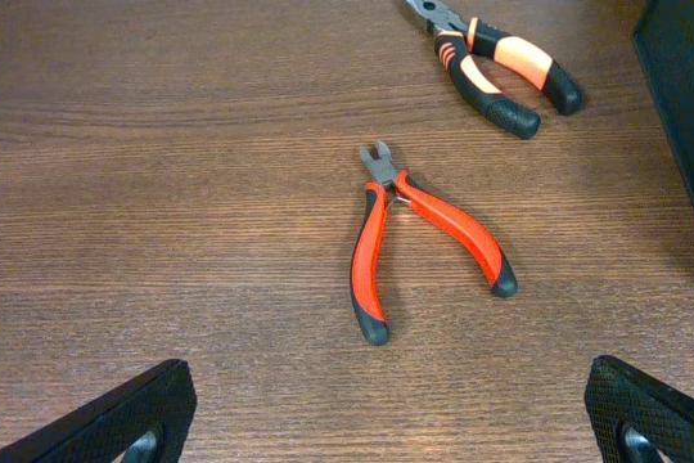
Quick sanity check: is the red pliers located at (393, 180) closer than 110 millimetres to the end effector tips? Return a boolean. False
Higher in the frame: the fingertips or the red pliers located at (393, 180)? The red pliers located at (393, 180)
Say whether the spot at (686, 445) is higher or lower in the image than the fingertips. Lower
